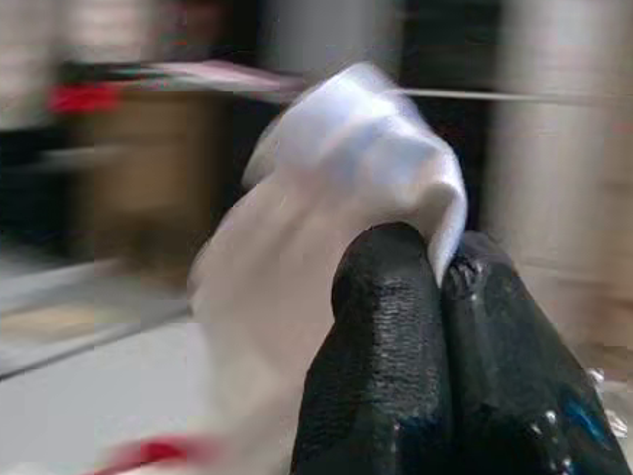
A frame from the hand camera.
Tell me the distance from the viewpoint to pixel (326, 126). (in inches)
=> Its depth is about 4.0 inches.
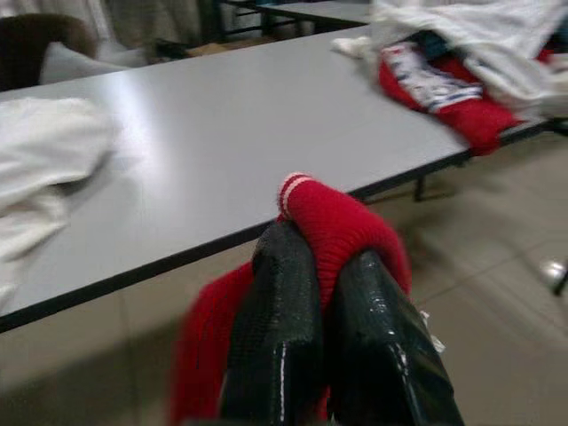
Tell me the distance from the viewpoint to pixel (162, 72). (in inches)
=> Its depth is about 32.8 inches.
